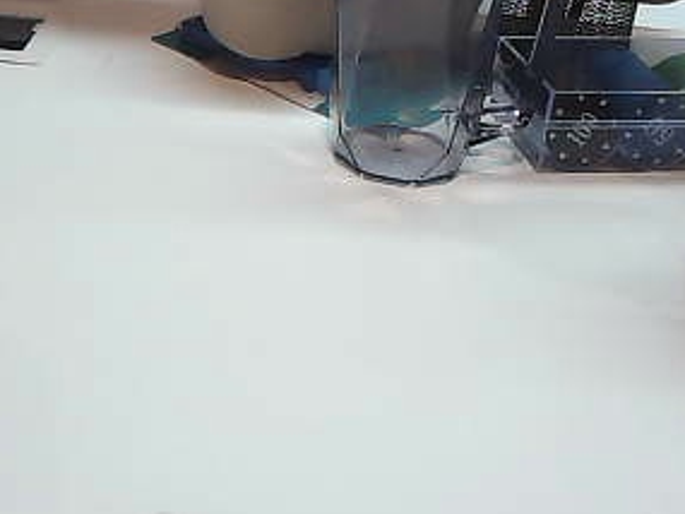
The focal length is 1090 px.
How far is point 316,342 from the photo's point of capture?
0.401m

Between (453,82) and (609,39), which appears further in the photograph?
(609,39)

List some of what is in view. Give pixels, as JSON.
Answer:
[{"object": "clear cup", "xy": [402, 56]}]

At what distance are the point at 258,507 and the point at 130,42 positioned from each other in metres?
0.371

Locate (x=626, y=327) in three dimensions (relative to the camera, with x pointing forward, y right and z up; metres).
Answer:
(0.429, 0.109, -0.027)

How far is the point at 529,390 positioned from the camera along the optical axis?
1.283 ft

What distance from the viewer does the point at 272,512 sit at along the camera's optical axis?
330 mm

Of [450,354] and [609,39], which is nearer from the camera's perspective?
[450,354]

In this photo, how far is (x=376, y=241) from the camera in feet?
1.524

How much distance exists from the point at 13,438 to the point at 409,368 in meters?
0.137

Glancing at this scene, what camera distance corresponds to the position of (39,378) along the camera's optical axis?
36.9 centimetres

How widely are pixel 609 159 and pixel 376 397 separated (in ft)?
0.736

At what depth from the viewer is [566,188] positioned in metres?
0.522

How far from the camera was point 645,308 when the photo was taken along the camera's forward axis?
1.449ft

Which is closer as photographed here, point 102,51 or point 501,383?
point 501,383

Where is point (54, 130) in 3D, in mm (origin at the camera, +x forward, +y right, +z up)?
(522, -140, 61)

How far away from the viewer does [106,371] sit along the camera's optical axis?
1.230 ft

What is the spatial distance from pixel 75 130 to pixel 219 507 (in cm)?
25.6
